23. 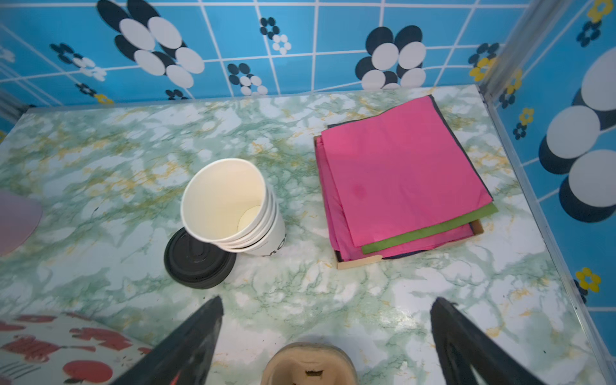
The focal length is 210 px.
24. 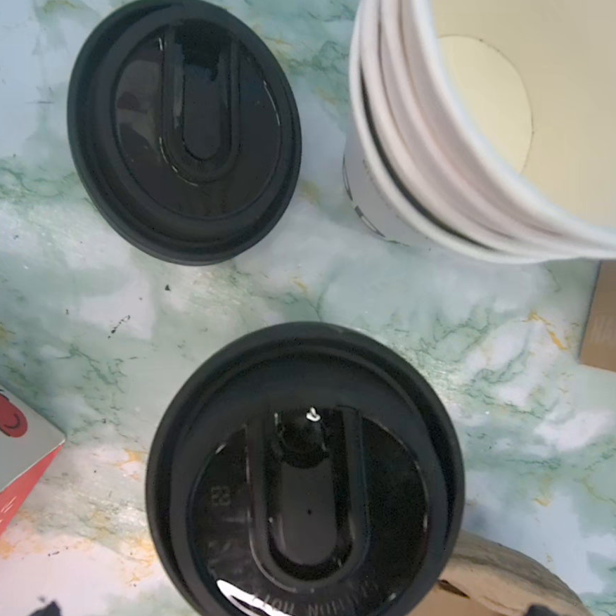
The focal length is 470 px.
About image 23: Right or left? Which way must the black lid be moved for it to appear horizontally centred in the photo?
Right.
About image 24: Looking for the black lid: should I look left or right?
Left.
